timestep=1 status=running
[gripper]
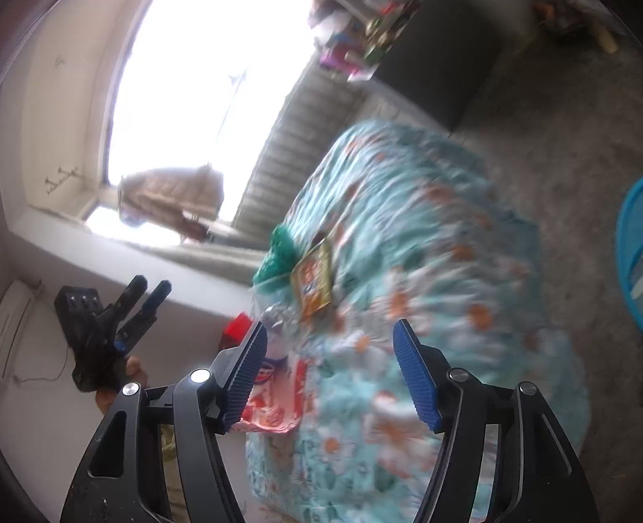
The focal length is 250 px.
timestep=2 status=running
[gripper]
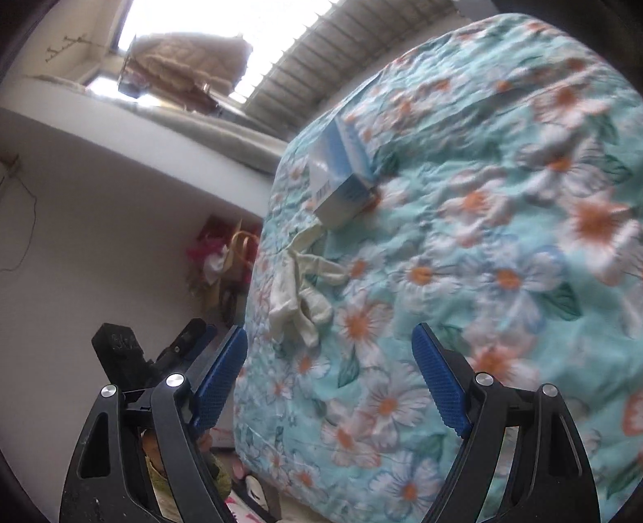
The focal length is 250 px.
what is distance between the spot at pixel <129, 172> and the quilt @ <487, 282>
55.7 in
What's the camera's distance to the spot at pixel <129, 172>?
36.7 in
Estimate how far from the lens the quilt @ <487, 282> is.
4.5 in
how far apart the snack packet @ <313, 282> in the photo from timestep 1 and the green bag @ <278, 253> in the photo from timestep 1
4.5 in
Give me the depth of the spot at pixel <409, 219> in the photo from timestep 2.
6.9 in
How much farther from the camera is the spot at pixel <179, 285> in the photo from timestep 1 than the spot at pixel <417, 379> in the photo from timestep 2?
50.1 in
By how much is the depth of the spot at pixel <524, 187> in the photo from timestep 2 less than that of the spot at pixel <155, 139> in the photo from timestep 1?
75.4 in
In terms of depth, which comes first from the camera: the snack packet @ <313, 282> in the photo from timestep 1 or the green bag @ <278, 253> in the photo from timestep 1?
The snack packet
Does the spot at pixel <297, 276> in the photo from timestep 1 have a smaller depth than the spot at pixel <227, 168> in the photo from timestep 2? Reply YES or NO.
YES
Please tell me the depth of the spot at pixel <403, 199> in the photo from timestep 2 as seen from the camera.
7.4 in
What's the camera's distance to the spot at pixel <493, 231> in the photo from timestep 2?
4.6 in
